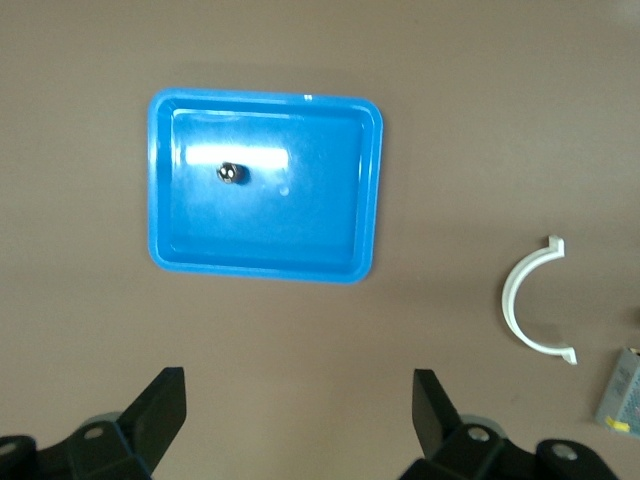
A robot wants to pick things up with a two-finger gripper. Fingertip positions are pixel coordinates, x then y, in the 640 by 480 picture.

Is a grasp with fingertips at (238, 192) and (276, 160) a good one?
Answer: No

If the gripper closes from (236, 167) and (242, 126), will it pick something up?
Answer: No

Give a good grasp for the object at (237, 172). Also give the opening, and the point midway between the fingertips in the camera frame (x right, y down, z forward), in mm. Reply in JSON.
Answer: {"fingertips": [[230, 189], [233, 156]], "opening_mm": 47, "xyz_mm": [-131, -103, 559]}

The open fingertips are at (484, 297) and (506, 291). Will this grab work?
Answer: No

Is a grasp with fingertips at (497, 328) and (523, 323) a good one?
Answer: Yes

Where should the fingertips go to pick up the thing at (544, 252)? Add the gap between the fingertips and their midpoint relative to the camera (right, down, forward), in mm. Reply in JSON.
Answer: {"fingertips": [[493, 309], [515, 305]], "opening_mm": 34, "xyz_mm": [280, 98, 595]}

